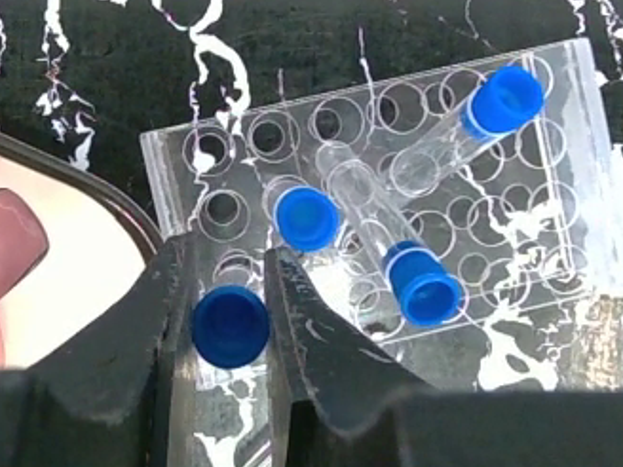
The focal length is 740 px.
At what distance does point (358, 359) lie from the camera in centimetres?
9.1

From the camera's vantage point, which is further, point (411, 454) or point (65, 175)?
point (65, 175)

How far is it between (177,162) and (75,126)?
0.116 ft

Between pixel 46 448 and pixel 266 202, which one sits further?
pixel 266 202

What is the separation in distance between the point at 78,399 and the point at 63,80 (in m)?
0.180

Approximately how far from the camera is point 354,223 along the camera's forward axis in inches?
8.93

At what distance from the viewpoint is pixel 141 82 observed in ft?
0.766

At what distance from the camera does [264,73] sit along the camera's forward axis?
239 millimetres

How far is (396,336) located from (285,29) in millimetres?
108

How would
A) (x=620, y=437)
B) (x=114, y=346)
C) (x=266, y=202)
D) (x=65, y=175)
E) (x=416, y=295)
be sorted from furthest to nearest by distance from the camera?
(x=266, y=202)
(x=65, y=175)
(x=416, y=295)
(x=114, y=346)
(x=620, y=437)

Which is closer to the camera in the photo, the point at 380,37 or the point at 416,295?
the point at 416,295

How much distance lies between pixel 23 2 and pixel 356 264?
0.443ft

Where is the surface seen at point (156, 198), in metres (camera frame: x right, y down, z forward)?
(-0.048, -0.011, 0.229)

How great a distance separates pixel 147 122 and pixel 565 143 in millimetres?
128

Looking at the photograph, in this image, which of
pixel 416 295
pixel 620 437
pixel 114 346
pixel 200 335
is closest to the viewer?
pixel 620 437

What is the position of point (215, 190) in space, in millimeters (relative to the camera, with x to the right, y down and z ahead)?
(-31, -14, 238)

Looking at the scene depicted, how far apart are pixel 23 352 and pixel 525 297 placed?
0.545 ft

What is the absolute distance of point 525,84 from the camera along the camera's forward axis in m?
0.168

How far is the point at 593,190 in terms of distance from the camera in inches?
8.67

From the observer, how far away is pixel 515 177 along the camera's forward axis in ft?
0.828

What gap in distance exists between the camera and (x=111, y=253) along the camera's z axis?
226 mm

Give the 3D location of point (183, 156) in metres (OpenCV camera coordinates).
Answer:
(-0.041, -0.025, 0.235)

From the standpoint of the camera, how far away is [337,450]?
2.55 inches
